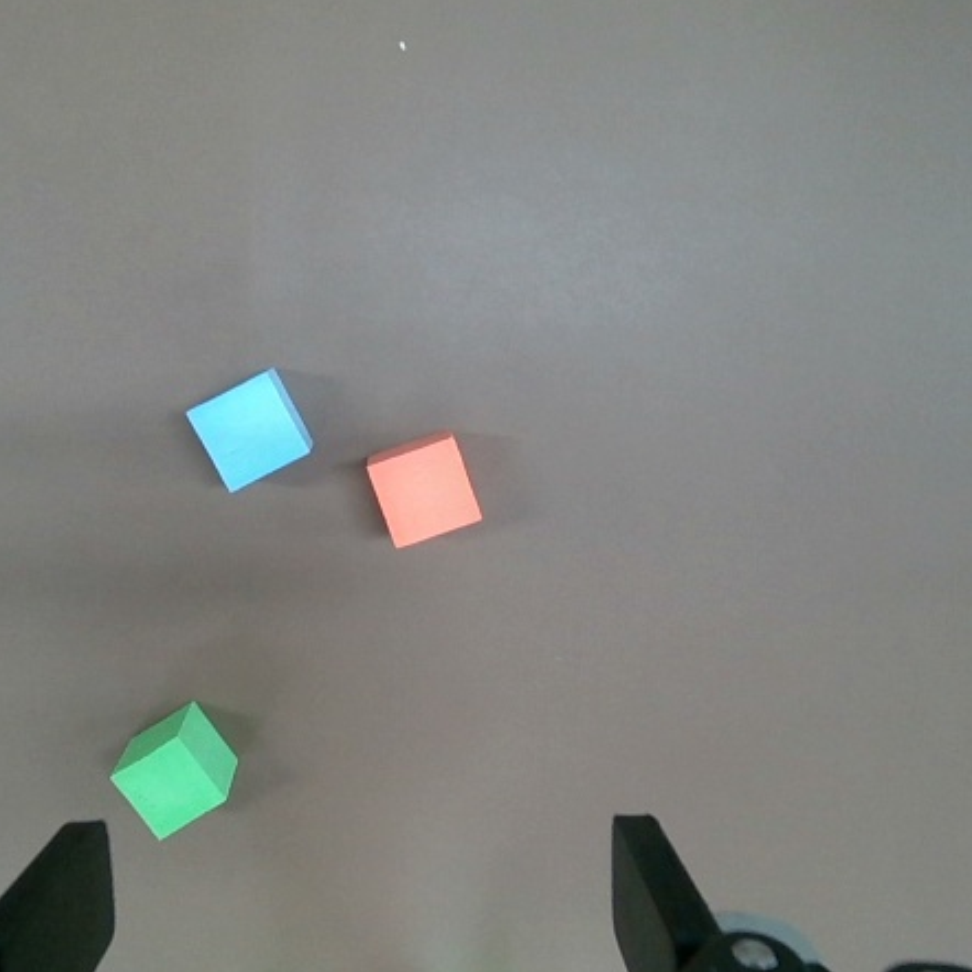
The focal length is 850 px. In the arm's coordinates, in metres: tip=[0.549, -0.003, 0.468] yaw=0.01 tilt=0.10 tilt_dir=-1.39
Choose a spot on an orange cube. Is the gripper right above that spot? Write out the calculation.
Orange cube: at (421, 480)
Going straight down, the gripper lands at: (384, 482)
Error right in the picture ≈ 0.024 m
Error up in the picture ≈ 0.002 m
Picture right, in the arm's axes = (cos(yaw), sin(yaw)) = (cos(0.01), sin(0.01)) = (1.000, 0.010)
Picture up, in the arm's axes = (-sin(yaw), cos(yaw)) = (-0.010, 1.000)
Move = error right * picture right + error up * picture up = 0.024 * (1.000, 0.010) + 0.002 * (-0.010, 1.000) = (0.024, 0.002) m
Target = tip + move = (0.549, -0.003) + (0.024, 0.002) = (0.573, -0.001) m
Length of the move = sqrt(0.024^2 + 0.002^2) = 0.024 m
Lined up (within 0.02 m)? 0.024 >= 0.02, so no
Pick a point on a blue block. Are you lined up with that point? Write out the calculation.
Blue block: at (249, 429)
Going straight down, the gripper lands at: (384, 482)
Error right in the picture ≈ -0.088 m
Error up in the picture ≈ 0.038 m
Picture right, in the arm's axes = (cos(yaw), sin(yaw)) = (cos(0.01), sin(0.01)) = (1.000, 0.010)
Picture up, in the arm's axes = (-sin(yaw), cos(yaw)) = (-0.010, 1.000)
Move = error right * picture right + error up * picture up = -0.088 * (1.000, 0.010) + 0.038 * (-0.010, 1.000) = (-0.088, 0.037) m
Target = tip + move = (0.549, -0.003) + (-0.088, 0.037) = (0.461, 0.034) m
Length of the move = sqrt((-0.088)^2 + 0.037^2) = 0.095 m
Lined up (within 0.02 m)? 0.095 >= 0.02, so no
